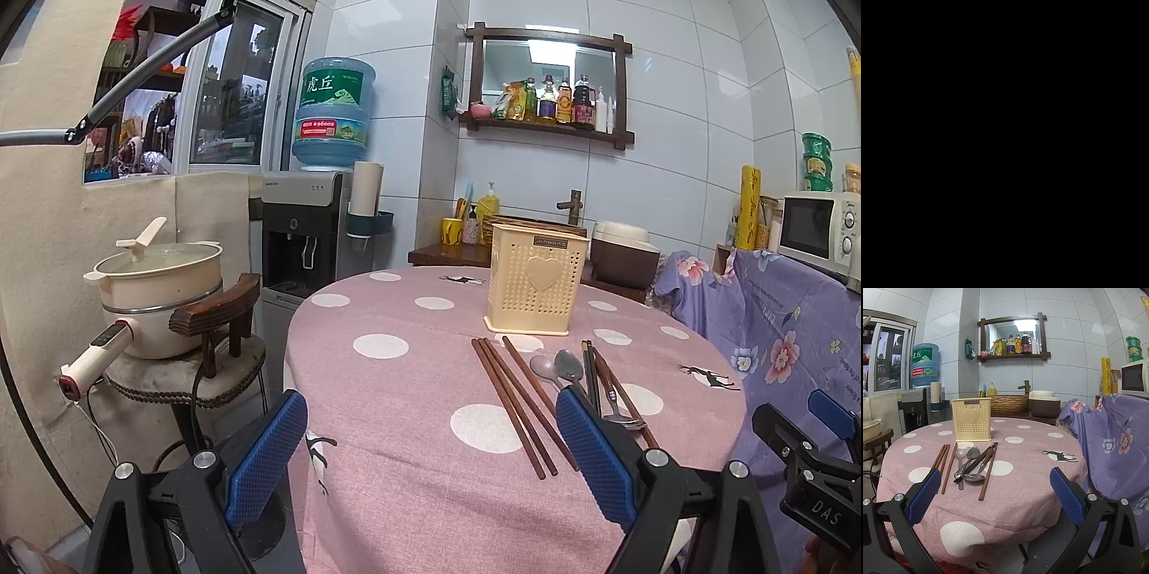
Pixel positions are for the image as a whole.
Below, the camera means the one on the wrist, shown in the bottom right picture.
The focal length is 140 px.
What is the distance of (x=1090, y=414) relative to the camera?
801mm

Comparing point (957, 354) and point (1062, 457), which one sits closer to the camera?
point (1062, 457)

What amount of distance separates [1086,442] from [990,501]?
784mm

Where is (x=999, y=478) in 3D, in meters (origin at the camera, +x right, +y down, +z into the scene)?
(-0.013, 0.101, 0.275)

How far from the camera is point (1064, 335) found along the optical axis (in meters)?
1.058

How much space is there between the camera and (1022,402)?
103.1cm

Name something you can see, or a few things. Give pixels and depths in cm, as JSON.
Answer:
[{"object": "cream perforated plastic holder", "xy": [972, 422], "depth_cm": 46.4}, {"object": "pink polka-dot tablecloth", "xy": [1008, 486], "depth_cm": 25.0}]

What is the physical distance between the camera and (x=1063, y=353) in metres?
1.129

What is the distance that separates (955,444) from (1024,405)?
0.740m

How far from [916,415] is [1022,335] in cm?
125.9

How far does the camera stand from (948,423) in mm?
755

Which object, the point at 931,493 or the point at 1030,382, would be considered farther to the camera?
the point at 1030,382

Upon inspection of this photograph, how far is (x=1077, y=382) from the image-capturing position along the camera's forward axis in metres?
1.180

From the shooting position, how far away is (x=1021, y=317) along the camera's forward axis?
1064 millimetres

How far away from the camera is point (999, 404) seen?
100.9 centimetres

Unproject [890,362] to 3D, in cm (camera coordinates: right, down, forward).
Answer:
(-107.9, -66.3, 79.9)

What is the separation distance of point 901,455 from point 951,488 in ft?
0.841

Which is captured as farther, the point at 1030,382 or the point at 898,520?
the point at 1030,382
